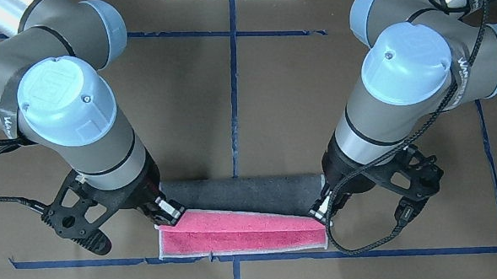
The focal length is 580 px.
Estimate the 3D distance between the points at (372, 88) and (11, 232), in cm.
56.8
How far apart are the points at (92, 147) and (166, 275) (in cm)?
30.7
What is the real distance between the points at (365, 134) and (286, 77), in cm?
37.9
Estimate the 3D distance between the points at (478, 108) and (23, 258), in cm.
73.9
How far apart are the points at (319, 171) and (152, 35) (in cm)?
37.3
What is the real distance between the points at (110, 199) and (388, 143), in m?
0.307
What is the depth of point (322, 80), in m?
0.966
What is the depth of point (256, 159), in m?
0.896
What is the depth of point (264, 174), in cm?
87.8
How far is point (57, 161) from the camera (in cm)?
88.3
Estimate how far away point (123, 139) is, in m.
0.584
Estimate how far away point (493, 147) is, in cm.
92.7
